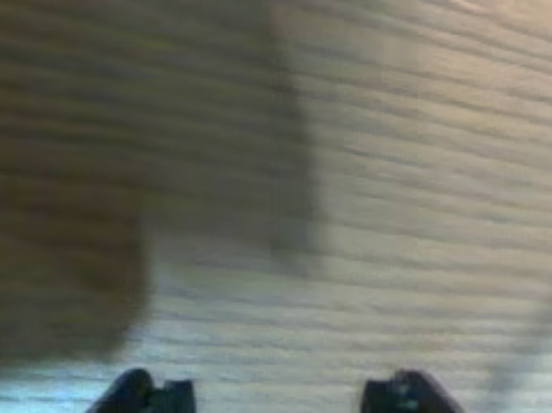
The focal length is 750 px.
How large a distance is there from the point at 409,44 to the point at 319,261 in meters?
0.04

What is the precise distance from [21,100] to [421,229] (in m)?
0.07

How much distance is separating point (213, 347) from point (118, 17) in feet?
0.17

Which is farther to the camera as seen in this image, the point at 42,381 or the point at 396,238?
the point at 396,238

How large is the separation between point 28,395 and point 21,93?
4.1 cm

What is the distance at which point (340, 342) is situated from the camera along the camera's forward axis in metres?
0.13

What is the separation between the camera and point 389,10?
4.51 inches

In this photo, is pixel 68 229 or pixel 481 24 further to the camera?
pixel 481 24

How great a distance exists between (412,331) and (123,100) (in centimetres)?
6.6

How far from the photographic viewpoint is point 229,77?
105 mm

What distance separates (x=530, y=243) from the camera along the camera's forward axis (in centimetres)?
14.1

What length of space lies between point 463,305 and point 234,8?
0.07m

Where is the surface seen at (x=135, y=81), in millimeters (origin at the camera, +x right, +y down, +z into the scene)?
(-19, -17, 99)

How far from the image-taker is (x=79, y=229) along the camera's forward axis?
0.331 ft

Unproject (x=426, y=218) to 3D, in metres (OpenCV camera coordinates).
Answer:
(0.025, 0.002, 0.128)

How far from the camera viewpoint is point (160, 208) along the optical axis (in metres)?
0.10

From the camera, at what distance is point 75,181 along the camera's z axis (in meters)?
0.10

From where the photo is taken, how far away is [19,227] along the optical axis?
3.82 inches

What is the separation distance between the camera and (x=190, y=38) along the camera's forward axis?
0.10 metres

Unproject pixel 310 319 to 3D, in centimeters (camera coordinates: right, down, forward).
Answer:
(0.5, 1.8, 12.2)
